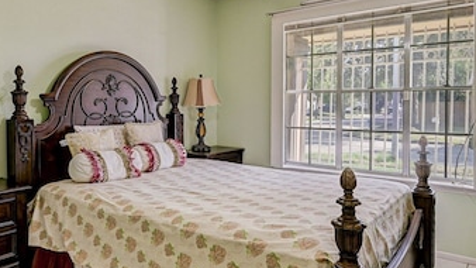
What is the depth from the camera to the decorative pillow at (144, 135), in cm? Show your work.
Edge pixels: (124, 134), (164, 130)
Physical span across the line of sight ≈ 36.6 cm
Span in the image = √((164 - 124)² + (134 - 130)²) = 40 px
Focal length ≈ 380 px
Distance = focal length × physical span / span in the image = 380 × 36.6 / 40 = 347.7 cm
